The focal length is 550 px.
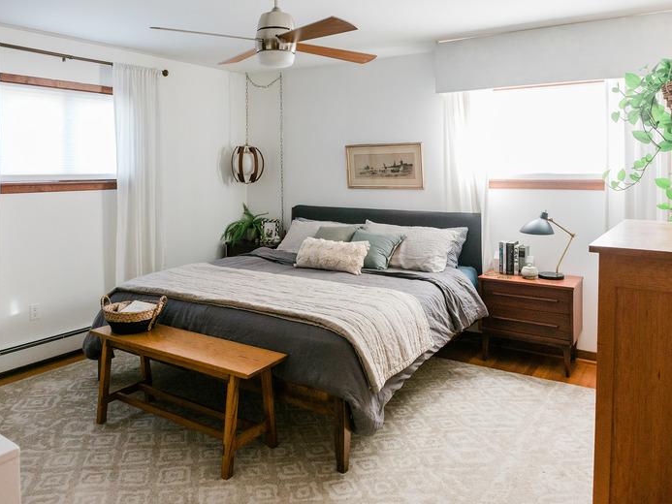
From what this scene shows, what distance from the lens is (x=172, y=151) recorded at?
16.8 ft

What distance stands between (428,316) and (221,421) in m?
1.43

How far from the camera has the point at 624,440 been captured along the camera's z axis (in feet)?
4.93

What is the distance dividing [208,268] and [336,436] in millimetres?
1964

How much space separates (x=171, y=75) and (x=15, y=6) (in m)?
1.73

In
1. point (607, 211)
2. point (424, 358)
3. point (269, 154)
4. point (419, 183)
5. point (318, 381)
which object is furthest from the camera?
point (269, 154)

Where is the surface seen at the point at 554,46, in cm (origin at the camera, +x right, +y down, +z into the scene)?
(157, -148, 396)

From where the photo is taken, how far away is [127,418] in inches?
129

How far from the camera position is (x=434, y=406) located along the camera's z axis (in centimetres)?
341

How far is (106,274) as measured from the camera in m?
4.67

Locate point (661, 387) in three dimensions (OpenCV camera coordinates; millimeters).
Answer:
(857, 356, 1450)

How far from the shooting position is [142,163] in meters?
4.70

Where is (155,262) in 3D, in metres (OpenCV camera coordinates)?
(-1.63, 0.09, 4.91)

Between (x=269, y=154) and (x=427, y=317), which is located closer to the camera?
(x=427, y=317)

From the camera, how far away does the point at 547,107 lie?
169 inches

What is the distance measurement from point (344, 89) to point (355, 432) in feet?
11.6

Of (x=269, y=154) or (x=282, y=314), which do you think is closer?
(x=282, y=314)

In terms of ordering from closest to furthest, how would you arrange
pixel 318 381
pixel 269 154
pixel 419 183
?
pixel 318 381 < pixel 419 183 < pixel 269 154

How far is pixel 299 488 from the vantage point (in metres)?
2.55

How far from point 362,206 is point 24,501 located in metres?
3.65

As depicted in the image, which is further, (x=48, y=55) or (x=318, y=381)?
(x=48, y=55)

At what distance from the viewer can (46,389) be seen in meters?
3.68

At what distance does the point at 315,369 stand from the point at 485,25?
111 inches
